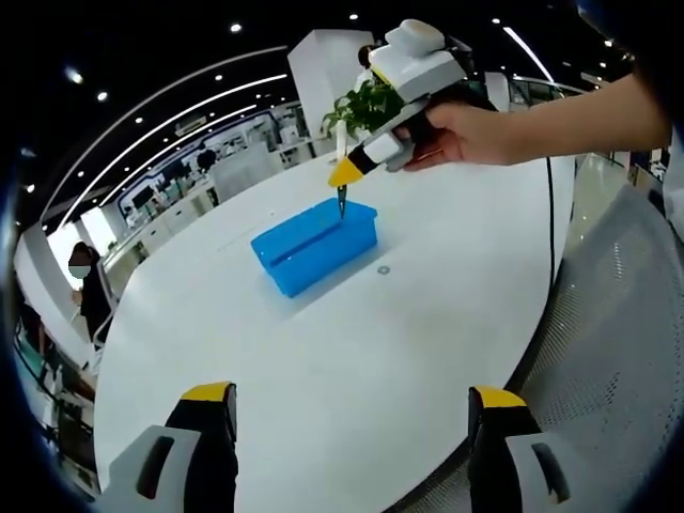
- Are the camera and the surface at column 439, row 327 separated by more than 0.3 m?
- No.
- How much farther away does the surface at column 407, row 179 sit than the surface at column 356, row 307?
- 0.277 m.
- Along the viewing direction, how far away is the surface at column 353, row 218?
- 0.368 m.
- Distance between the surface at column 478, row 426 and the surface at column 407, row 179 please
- 0.567 m.
